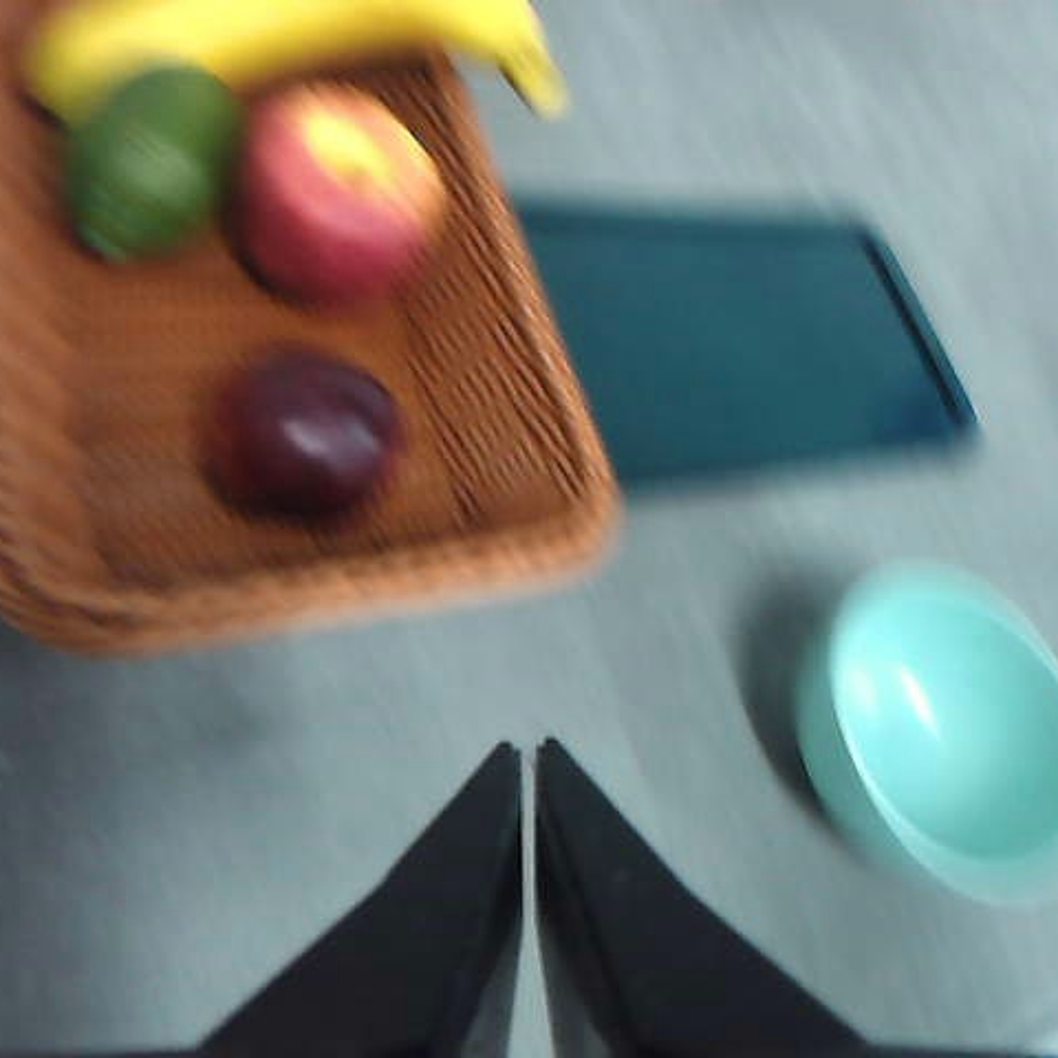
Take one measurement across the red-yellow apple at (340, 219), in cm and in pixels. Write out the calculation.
Real size ≈ 7.3 cm
Endpoints: (340, 89), (340, 300)
Size in pixels = 300 − 89 = 211 px
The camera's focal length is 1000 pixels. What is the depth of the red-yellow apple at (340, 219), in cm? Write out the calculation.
Depth = focal length × real size ÷ size in pixels = 1000 × 7.3 ÷ 211 = 34.6 cm
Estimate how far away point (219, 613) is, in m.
0.277
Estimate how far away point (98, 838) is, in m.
0.297
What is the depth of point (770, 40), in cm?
63.4
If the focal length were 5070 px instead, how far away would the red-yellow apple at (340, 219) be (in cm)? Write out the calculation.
Depth = focal length × real size ÷ size in pixels = 5070 × 7.3 ÷ 211 = 175.4 cm
